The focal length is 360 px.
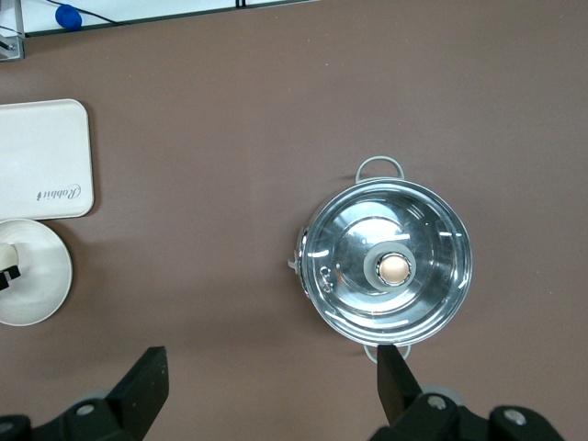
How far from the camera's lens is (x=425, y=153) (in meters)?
0.63

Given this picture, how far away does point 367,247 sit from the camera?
0.59 metres

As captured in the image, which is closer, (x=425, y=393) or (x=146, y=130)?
(x=425, y=393)

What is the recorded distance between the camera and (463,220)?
2.044 ft

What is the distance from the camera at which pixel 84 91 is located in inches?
26.03

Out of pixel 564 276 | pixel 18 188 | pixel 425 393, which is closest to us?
pixel 425 393

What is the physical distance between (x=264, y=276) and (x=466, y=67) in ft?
1.69

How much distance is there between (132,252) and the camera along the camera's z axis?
65.6 cm

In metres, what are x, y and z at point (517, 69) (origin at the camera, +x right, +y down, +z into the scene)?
(0.388, -0.268, 0.617)

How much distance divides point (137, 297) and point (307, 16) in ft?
1.97

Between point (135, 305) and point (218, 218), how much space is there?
0.23 m

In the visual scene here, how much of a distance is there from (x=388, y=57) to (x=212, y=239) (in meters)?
0.45

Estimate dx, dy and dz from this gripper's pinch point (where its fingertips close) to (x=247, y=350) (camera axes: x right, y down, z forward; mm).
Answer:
(-77, 173, 479)

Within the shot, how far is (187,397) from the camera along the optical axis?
2.127ft

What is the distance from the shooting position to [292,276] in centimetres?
64.0

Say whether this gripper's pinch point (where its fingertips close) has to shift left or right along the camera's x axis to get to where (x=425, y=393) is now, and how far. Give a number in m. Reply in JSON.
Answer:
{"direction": "right", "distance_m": 0.050}

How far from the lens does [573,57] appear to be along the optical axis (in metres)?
0.61

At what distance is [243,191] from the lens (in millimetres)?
645

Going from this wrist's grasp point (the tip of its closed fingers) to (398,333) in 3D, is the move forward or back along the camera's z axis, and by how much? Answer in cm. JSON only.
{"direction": "forward", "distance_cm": 36.2}

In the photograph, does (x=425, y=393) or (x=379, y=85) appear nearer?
(x=425, y=393)

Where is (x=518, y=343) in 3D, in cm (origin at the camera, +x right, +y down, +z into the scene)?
(39.0, 21.3, 61.8)

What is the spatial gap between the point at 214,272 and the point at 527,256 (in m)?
0.56

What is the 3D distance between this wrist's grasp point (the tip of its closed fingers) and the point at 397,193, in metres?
0.43

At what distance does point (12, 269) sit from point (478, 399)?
86.8cm

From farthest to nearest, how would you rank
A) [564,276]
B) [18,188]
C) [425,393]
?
[18,188] > [564,276] > [425,393]

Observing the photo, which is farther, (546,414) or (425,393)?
(546,414)

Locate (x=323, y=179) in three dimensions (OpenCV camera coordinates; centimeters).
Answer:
(4.9, -7.6, 63.6)
